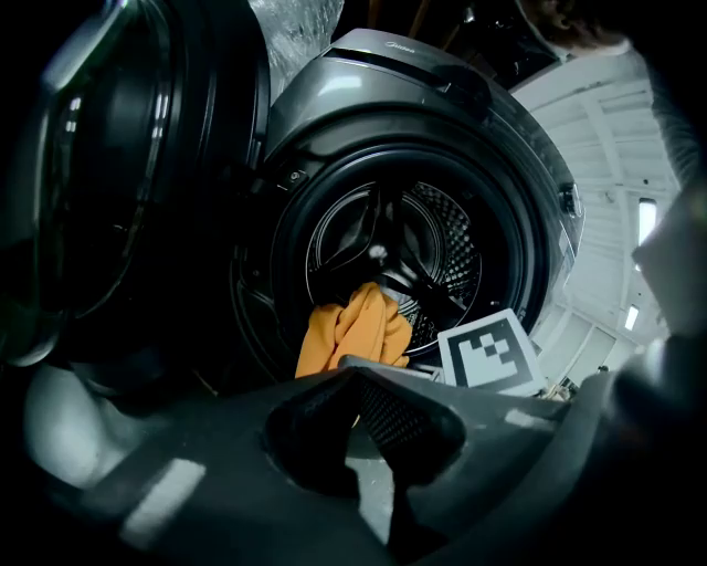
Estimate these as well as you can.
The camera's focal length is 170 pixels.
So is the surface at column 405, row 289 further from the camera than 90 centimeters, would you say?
Nope.
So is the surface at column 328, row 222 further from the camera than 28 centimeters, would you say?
Yep.
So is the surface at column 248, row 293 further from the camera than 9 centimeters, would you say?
Yep.
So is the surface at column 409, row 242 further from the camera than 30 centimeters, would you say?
Yep.
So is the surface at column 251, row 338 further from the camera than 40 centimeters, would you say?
Nope.
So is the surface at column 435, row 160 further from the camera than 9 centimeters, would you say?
Yep.
